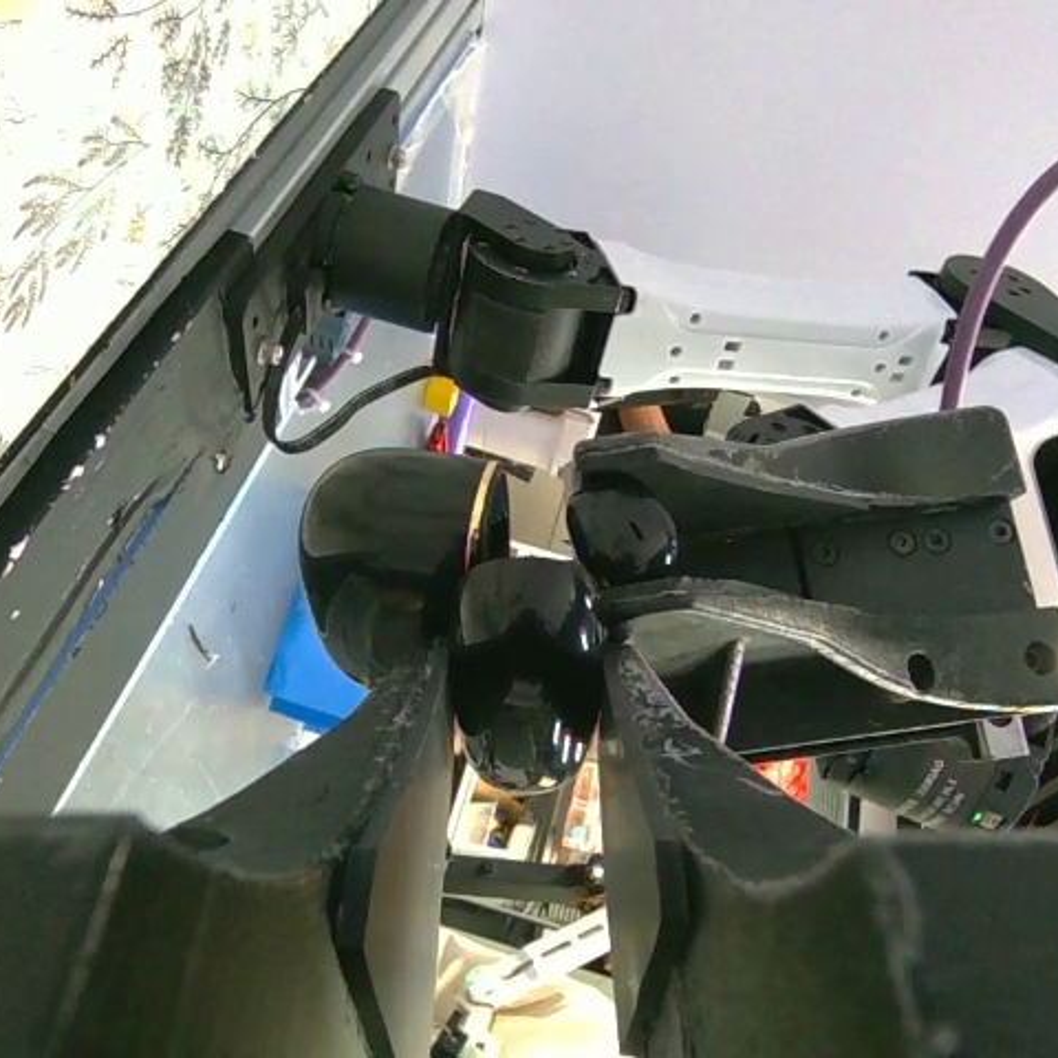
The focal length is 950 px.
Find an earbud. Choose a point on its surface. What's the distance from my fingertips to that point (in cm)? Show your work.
Where the fingertips would meet: pixel (523, 658), depth ≈ 14.9 cm
Earbud: pixel (530, 633), depth ≈ 12.5 cm
Forward = object depth - fingertip depth = 12.5 - 14.9 = -2.4 cm
Right of the fingertips ≈ 0.1 cm
Down from the fingertips ≈ -0.6 cm
Total distance = √(forward² + right² + down²) = √((-2.4)² + 0.1² + (-0.6)²) = 2.5 cm
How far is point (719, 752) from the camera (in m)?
0.097
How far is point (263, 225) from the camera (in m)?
0.409
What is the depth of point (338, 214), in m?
0.454
